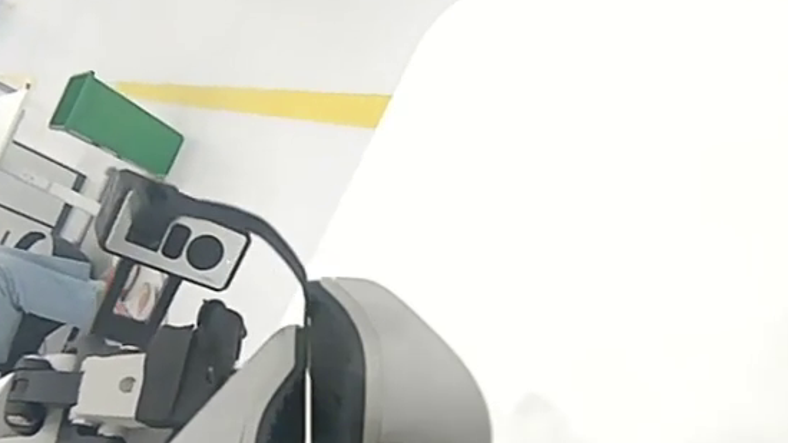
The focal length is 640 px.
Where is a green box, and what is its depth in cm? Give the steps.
Position in the image: (98, 113)
Edge pixels: (61, 95), (177, 151)
Apparent span = √((177 − 61)² + (151 − 95)²) = 129 px
True span ≈ 48.5 cm
Distance = focal length × true span / apparent span = 640 × 48.5 / 129 = 240.6 cm
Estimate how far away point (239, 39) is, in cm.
259.3
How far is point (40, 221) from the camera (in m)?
3.189
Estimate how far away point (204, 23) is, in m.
2.958
